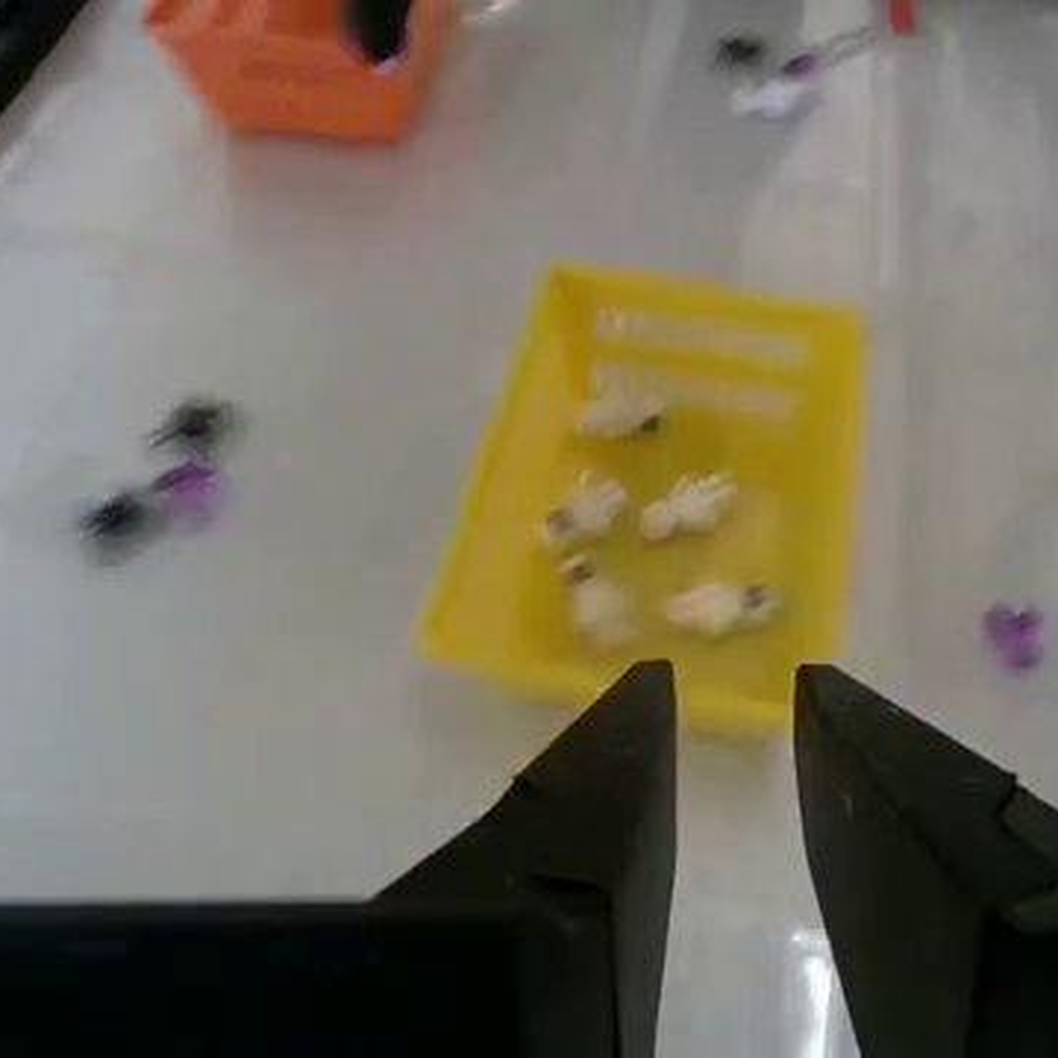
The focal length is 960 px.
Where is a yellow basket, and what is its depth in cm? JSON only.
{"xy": [724, 351], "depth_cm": 34.2}
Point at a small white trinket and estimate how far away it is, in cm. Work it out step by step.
Position in the image: (692, 509)
Endpoints: (642, 514), (737, 496)
Size in pixels = √((737 - 642)² + (514 - 496)²) = 97 px
True size ≈ 3.5 cm
Distance = focal length × true size / size in pixels = 960 × 3.5 / 97 = 34.6 cm
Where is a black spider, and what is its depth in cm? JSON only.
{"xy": [195, 427], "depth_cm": 36.0}
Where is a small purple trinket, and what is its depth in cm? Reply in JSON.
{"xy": [1012, 621], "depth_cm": 32.7}
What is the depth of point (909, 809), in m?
0.070
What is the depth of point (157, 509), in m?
0.341
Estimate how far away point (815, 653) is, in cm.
26.6
